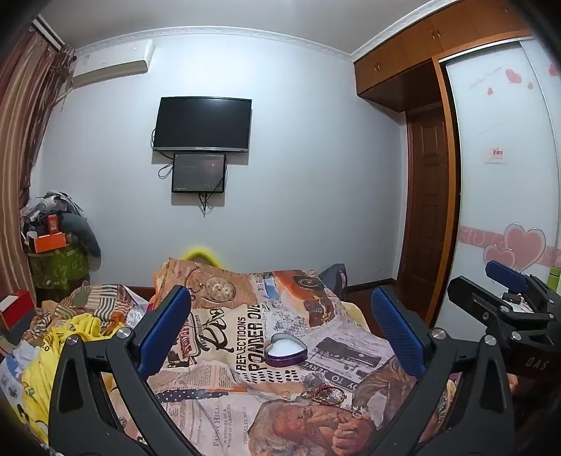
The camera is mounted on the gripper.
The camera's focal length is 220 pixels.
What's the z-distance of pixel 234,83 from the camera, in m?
1.48

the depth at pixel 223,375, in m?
0.34

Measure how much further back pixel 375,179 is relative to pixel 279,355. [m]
1.58

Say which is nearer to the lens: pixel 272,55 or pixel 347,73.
pixel 272,55

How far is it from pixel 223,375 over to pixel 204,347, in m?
0.12

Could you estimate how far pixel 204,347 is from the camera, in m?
0.43

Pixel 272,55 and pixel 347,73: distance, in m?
0.81

